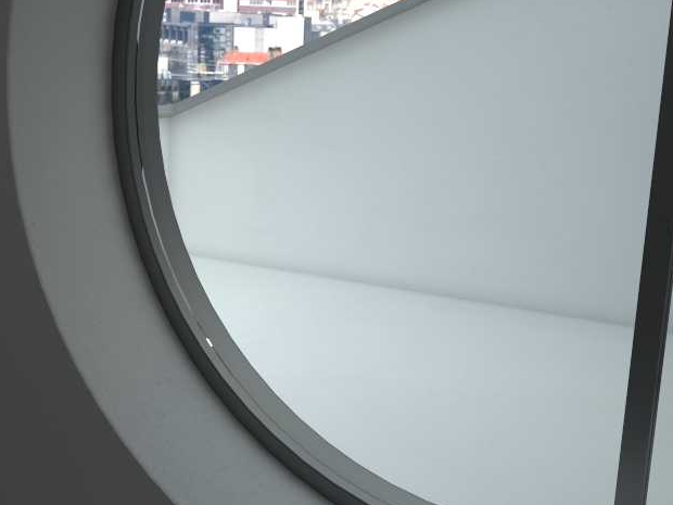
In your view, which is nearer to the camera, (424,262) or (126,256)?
(126,256)

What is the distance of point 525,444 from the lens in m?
19.5

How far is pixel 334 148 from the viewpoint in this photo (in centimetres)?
2186

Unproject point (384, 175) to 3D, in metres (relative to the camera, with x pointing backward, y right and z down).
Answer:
(-21.81, 1.08, -1.74)

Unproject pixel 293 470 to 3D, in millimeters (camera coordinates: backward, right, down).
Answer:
(-1690, -76, 383)

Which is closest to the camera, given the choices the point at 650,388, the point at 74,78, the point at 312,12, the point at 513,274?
the point at 74,78

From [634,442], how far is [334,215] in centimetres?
794

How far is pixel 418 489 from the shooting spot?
19145 mm

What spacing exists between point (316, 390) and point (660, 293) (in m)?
6.98

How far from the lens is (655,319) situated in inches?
720

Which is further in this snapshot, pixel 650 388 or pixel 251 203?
pixel 251 203

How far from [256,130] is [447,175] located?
4.42 m

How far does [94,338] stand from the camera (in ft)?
5.23

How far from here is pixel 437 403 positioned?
20.1 meters

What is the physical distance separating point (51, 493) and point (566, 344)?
19783 millimetres

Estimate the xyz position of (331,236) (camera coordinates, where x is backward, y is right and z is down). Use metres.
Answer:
(-21.95, -0.12, -0.37)

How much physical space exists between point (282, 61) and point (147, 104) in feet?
13.3

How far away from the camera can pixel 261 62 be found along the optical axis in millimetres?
32059

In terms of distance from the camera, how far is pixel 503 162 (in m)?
21.4

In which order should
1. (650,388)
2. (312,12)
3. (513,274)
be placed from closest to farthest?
(650,388) < (513,274) < (312,12)

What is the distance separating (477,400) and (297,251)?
17.1 ft

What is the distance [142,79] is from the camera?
733 inches

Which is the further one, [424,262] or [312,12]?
[312,12]
